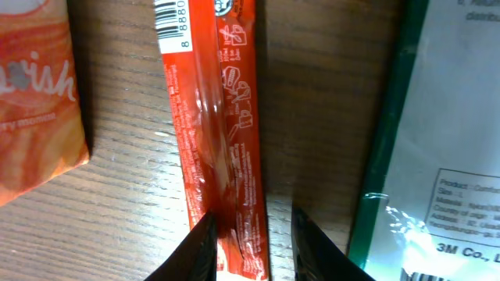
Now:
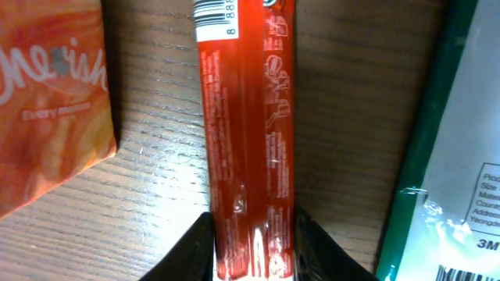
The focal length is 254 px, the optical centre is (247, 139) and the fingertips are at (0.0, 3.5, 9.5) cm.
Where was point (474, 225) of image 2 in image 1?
[433, 230]
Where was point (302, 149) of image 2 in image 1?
[270, 156]
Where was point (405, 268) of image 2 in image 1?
[370, 272]
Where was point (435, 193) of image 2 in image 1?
[396, 198]
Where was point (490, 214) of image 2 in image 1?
[447, 218]
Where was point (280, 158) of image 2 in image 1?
[246, 169]
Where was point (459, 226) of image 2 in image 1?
[419, 231]
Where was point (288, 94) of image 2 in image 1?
[250, 104]
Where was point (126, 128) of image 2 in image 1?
[98, 136]
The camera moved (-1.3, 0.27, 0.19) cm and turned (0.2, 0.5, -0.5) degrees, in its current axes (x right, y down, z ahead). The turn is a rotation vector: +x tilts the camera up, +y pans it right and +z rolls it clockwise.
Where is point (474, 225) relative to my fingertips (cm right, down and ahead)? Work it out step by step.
Match in image 1: (433, 230)
Lens distortion: small
Without the rotation = (433, 230) rotated by (-0.2, -0.5, 0.5) degrees = (429, 232)
Parallax in x = 429 - 474 = -45 px
Pixels from centre = 429 - 247 = 182 px
Depth = (focal length * move right - pixels from centre * move ahead) / parallax = (254 * (-1.3) - 182 * 0.19) / (-45) = (-330.2 - 34.58) / (-45) = -364.78 / (-45) = 8.1 cm
Right of the camera = (x - centre x) * depth / focal length = (474 - 247) * 8.1 / 254 = 7.2 cm
Down from the camera = (y - centre y) * depth / focal length = (225 - 139) * 8.1 / 254 = 2.7 cm
From the fingertips = (right, down, depth) - fingertips = (7.2, 2.7, 8.1) - (0.0, 3.5, 9.5) = (7.2, -0.8, -1.4) cm
Between the fingers? no
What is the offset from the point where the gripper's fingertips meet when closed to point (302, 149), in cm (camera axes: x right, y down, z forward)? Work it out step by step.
Match in image 1: (270, 156)
Lens distortion: small
Without the rotation = (270, 156) rotated by (-0.2, -0.5, 0.5) degrees = (268, 157)
Parallax in x = 268 - 302 = -34 px
Pixels from centre = 268 - 247 = 21 px
Depth = (focal length * move right - pixels from centre * move ahead) / parallax = (254 * (-1.3) - 21 * 0.19) / (-34) = (-330.2 - 3.99) / (-34) = -334.19 / (-34) = 9.8 cm
Right of the camera = (x - centre x) * depth / focal length = (302 - 247) * 9.8 / 254 = 2.1 cm
Down from the camera = (y - centre y) * depth / focal length = (149 - 139) * 9.8 / 254 = 0.4 cm
From the fingertips = (right, down, depth) - fingertips = (2.1, 0.4, 9.8) - (0.0, 3.5, 9.5) = (2.1, -3.1, 0.3) cm
Between the fingers? no
